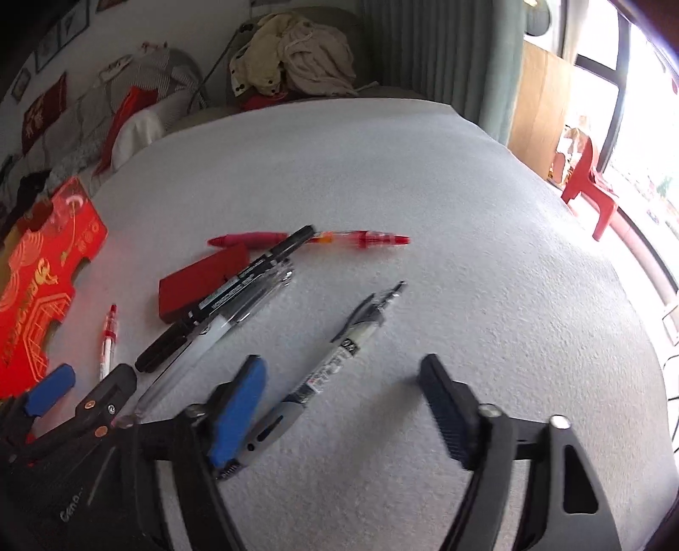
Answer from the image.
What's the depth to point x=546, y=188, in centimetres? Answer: 23.5
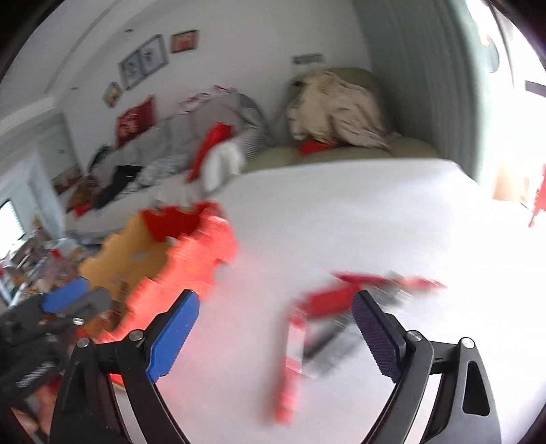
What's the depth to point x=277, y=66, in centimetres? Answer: 136.6
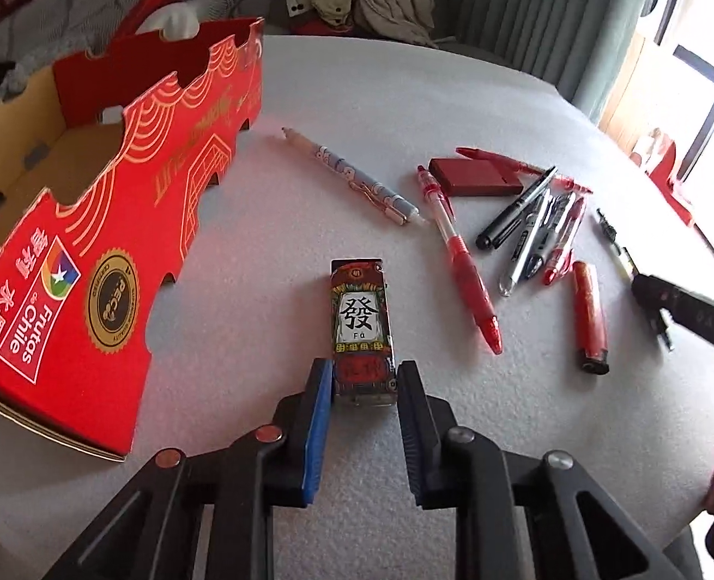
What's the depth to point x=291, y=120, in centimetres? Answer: 25.7
